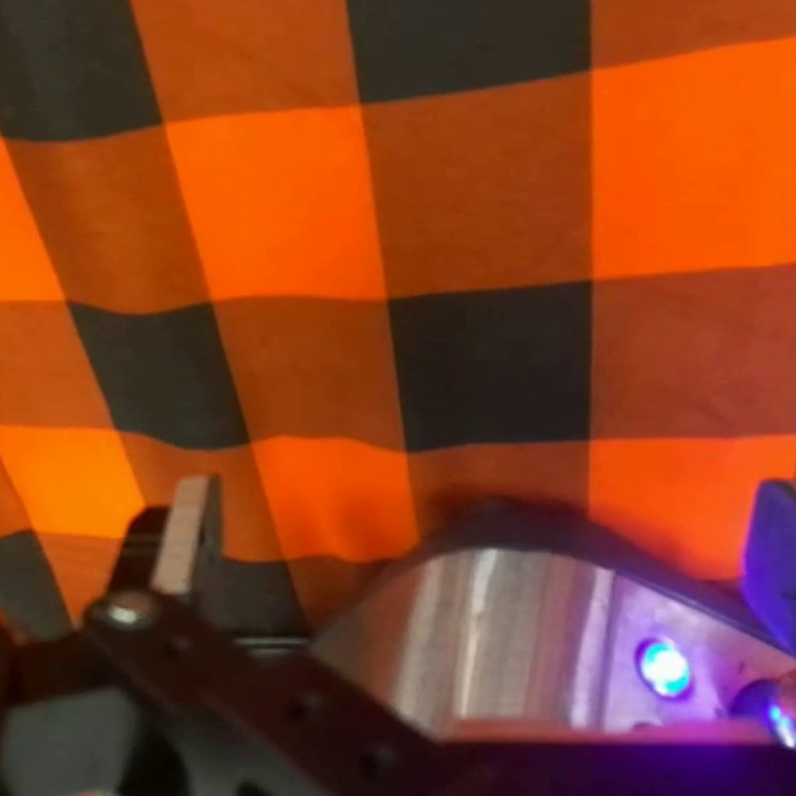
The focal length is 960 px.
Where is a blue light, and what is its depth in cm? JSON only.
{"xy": [662, 664], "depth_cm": 20.5}
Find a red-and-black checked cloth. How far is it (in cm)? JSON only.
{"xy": [388, 222], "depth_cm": 19.5}
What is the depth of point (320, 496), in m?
0.250
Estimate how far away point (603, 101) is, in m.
0.168
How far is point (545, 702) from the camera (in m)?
0.206
